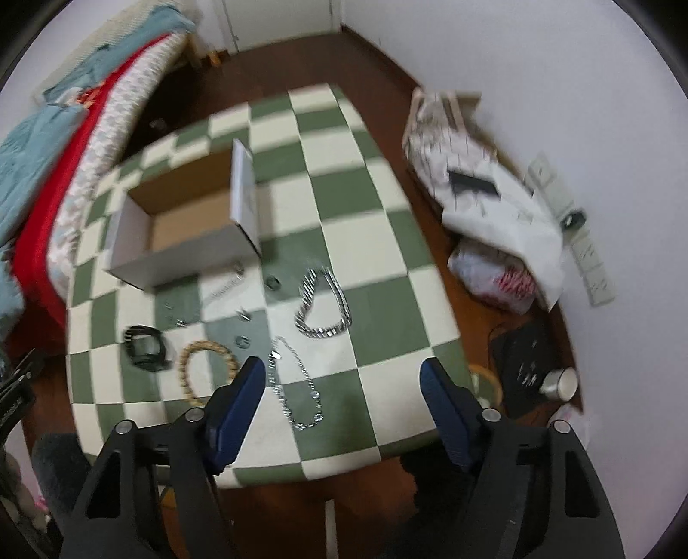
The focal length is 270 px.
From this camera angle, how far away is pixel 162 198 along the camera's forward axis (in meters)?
0.284

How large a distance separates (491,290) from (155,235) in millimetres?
715

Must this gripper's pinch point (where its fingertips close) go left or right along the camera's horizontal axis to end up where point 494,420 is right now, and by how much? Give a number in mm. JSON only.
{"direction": "right", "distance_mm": 47}

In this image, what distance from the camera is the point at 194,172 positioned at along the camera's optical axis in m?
0.268

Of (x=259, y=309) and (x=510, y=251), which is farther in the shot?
(x=510, y=251)

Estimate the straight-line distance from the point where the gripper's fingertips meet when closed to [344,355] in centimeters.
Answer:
12.3

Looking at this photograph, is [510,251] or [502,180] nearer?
[510,251]

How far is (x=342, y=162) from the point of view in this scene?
12.66 inches

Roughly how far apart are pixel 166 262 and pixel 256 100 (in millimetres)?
1273

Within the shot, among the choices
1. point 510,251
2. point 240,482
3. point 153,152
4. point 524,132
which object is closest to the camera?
point 240,482

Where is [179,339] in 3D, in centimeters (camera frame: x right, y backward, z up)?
(-18.4, -25.6, -5.4)

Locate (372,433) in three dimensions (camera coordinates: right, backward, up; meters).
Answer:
(0.029, -0.227, -0.134)

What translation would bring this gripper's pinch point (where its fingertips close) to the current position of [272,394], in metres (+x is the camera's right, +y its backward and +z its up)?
(-0.069, -0.110, -0.063)

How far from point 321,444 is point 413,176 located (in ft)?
2.861

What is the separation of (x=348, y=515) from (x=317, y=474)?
53.7cm

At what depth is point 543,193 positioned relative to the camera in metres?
0.562

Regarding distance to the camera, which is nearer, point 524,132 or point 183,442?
point 183,442

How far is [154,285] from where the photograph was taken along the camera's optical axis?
0.275m

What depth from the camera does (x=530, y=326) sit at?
2.170ft

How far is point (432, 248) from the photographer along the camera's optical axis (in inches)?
30.35

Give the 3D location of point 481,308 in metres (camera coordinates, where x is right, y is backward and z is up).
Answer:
(0.409, -0.702, -0.048)

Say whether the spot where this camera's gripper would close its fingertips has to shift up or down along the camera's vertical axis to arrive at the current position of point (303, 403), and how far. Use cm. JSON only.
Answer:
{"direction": "down", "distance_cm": 7.0}

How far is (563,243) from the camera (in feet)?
1.772

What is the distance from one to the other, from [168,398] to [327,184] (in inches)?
12.52

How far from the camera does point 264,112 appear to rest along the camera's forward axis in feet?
1.206

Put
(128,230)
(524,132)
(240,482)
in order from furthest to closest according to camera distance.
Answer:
(524,132)
(128,230)
(240,482)

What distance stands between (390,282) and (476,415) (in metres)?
0.205
